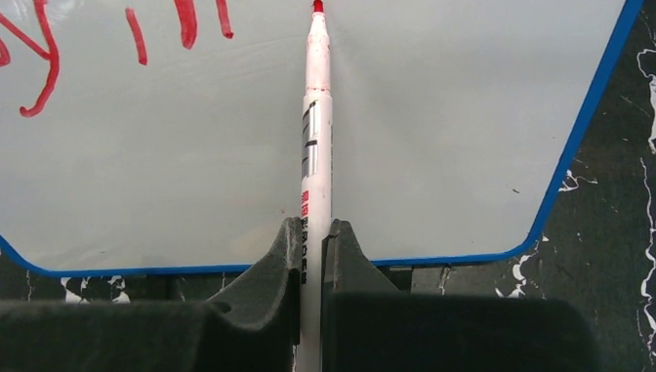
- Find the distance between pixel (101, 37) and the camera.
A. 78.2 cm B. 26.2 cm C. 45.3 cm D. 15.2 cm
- D. 15.2 cm
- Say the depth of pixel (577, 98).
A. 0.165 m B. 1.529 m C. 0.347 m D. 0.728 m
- A. 0.165 m
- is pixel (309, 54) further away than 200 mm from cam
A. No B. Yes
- A. No
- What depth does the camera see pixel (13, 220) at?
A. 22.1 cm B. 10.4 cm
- A. 22.1 cm
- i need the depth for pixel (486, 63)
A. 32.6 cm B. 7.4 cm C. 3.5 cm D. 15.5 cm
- D. 15.5 cm
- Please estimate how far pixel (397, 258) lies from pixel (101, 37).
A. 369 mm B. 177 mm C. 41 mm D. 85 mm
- B. 177 mm
